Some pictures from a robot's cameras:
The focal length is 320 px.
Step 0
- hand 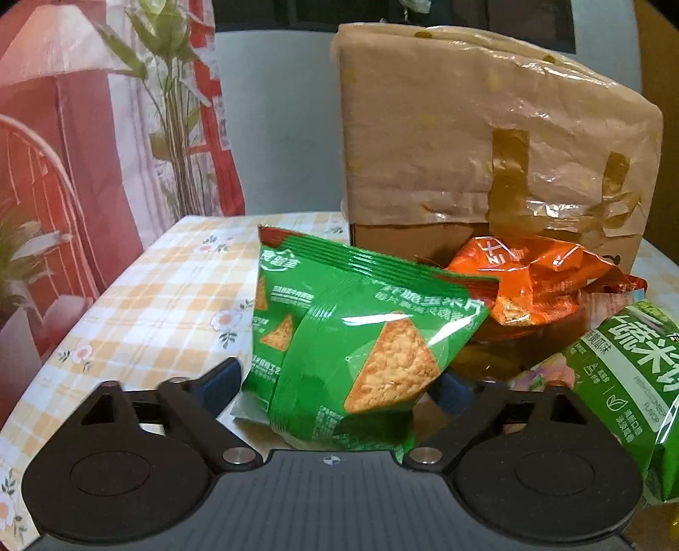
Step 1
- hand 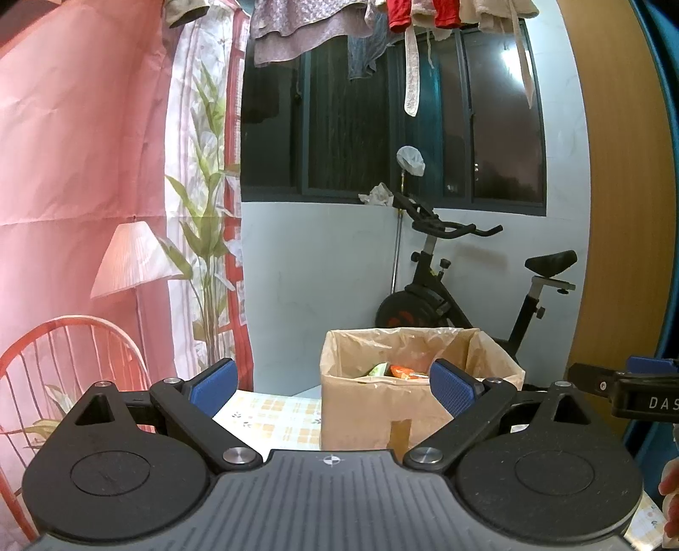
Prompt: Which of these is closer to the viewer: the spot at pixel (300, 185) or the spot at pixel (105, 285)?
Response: the spot at pixel (105, 285)

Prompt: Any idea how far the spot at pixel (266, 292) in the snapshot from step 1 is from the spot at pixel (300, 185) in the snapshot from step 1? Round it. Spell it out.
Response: fifty-eight centimetres

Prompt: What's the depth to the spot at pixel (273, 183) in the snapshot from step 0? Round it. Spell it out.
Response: one hundred sixteen centimetres

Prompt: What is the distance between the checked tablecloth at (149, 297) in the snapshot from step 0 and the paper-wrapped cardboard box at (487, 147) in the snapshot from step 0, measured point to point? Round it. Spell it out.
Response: thirty-six centimetres

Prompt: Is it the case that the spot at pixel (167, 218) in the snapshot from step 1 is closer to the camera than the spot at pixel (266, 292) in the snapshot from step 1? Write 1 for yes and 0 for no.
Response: 1

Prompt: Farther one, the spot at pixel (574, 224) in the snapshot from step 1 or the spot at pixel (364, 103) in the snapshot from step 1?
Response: the spot at pixel (364, 103) in the snapshot from step 1

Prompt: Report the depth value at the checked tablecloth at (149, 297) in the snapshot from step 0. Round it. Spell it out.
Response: thirty-two centimetres

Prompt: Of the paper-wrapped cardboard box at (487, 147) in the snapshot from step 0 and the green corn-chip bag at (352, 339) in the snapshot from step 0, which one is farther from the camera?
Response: the paper-wrapped cardboard box

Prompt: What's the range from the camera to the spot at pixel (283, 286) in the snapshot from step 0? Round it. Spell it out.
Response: fourteen centimetres

